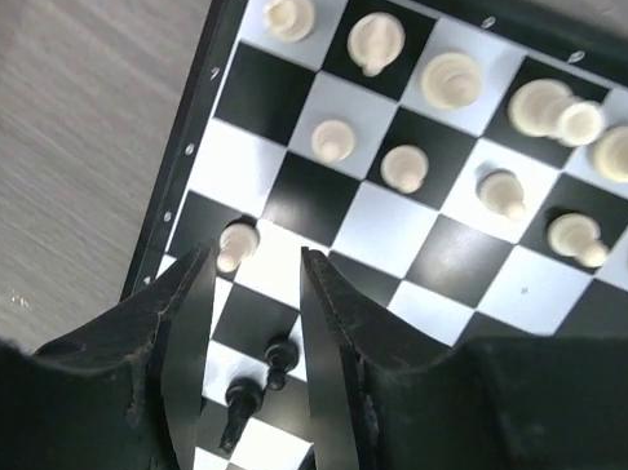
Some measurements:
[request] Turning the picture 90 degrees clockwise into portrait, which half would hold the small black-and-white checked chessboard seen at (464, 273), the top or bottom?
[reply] Bottom
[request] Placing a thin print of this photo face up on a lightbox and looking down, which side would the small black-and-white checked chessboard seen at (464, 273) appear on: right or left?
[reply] Right
